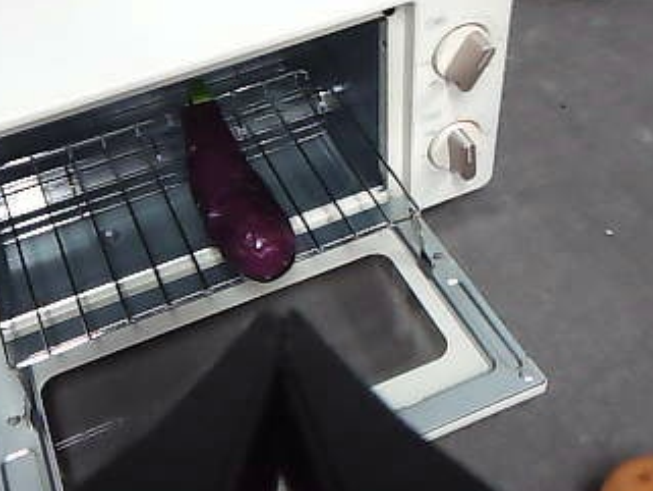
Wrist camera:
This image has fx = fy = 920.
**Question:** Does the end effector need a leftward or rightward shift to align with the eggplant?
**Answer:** Left

